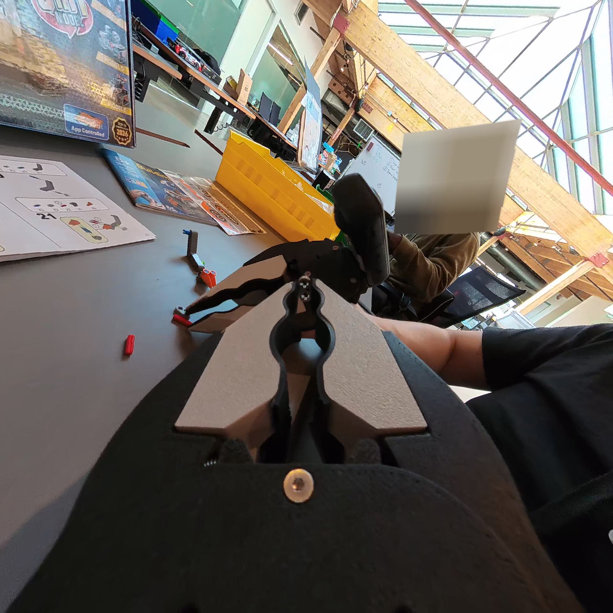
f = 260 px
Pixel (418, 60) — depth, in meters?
4.834
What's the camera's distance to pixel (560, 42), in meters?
4.722
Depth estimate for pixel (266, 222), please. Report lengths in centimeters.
57.3
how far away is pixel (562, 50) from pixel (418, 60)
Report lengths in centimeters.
264.4
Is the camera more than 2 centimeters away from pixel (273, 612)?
yes
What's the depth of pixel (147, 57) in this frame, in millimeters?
1573
